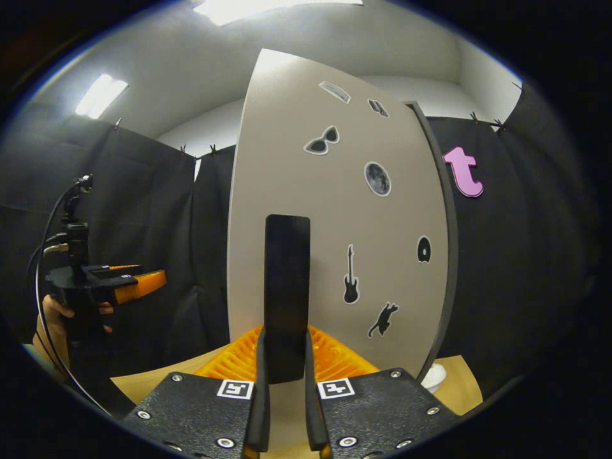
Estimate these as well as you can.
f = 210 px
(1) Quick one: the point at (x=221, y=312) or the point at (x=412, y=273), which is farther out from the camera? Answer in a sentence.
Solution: The point at (x=221, y=312) sits farther back.
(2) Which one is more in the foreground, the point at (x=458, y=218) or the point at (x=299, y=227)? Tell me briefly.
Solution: Closer: the point at (x=299, y=227)
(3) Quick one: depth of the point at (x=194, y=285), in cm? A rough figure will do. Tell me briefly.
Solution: Depth: 86 centimeters.
